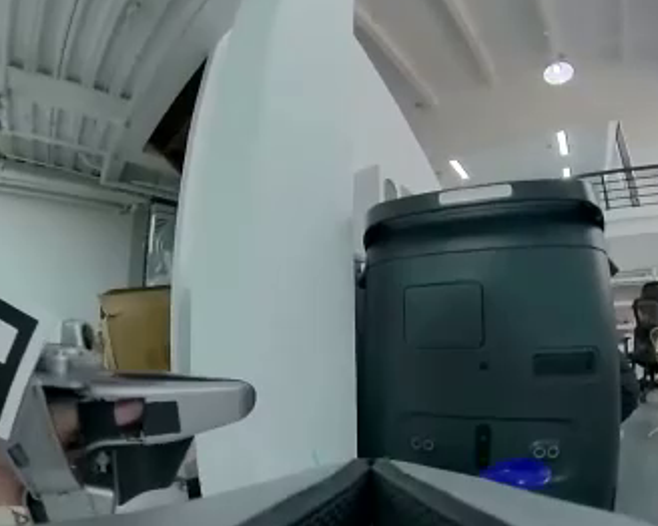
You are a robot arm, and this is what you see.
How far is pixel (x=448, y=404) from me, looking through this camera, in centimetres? Its depth is about 50 cm.
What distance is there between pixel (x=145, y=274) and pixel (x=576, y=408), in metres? 2.36 m or so.
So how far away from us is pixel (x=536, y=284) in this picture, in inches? Around 19 in.
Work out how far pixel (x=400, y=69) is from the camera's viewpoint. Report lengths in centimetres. It's about 498 cm away.
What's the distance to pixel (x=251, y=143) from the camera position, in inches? It's 19 in away.
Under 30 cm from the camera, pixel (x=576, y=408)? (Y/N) N
